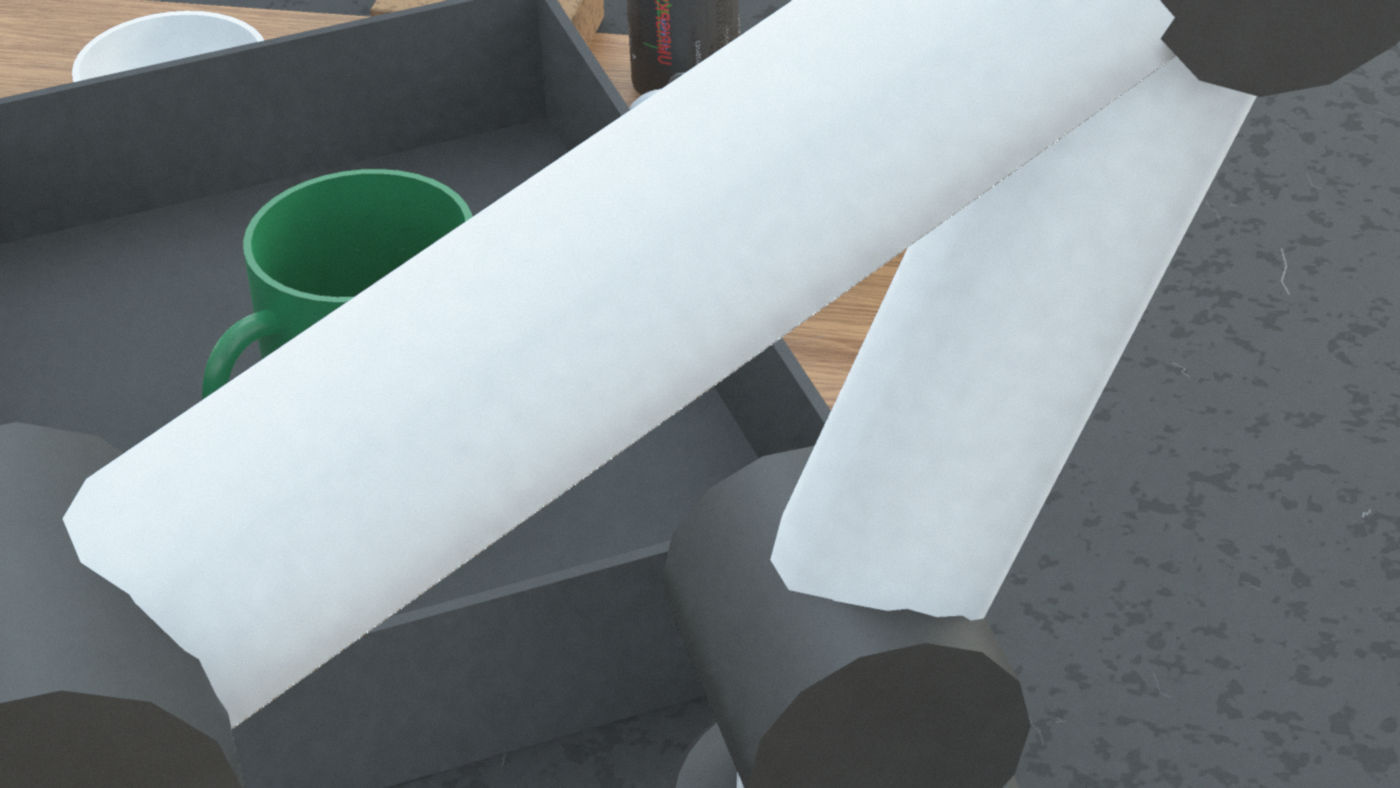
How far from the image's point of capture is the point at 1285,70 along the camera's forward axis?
81.5 cm

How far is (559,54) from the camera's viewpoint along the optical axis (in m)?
1.361

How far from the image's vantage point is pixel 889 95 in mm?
762

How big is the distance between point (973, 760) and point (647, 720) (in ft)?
0.610

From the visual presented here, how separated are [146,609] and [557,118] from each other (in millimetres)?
716

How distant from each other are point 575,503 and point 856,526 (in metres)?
0.294

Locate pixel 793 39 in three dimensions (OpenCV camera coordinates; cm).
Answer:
(2.4, -9.2, 77.0)

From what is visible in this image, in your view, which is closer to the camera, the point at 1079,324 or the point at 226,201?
the point at 1079,324

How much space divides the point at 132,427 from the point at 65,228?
0.156 meters

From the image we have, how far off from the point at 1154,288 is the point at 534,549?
359mm

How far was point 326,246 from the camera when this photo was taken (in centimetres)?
122.5

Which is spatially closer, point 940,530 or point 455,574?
point 940,530

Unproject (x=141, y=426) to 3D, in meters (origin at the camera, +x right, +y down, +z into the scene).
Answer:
(-0.233, 0.014, 1.240)

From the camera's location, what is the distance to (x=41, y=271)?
133.1 centimetres

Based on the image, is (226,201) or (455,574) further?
(226,201)

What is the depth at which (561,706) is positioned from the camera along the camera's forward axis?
3.552 ft

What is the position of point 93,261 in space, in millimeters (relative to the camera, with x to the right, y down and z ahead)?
(-273, -60, 1336)

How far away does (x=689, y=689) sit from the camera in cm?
110.1

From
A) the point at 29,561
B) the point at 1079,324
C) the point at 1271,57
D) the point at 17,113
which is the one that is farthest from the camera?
the point at 17,113

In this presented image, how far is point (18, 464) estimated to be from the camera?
2.397 feet

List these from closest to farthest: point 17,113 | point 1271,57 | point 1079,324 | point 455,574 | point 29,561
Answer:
1. point 29,561
2. point 1271,57
3. point 1079,324
4. point 455,574
5. point 17,113

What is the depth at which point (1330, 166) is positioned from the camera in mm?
1366

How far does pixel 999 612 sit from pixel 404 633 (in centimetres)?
24.1
